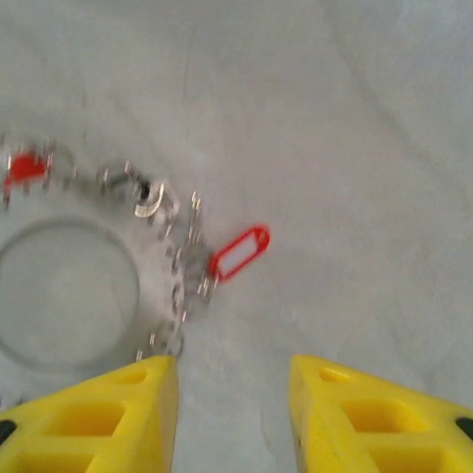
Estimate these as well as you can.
Prompt: So how long's the red-tagged key located at <250, 245> in cm? Round it. Spell it out.
Response: five centimetres

Prompt: What's the depth to the red-tagged key located at <250, 245> in cm? Round it. Spell it out.
Response: twenty-eight centimetres

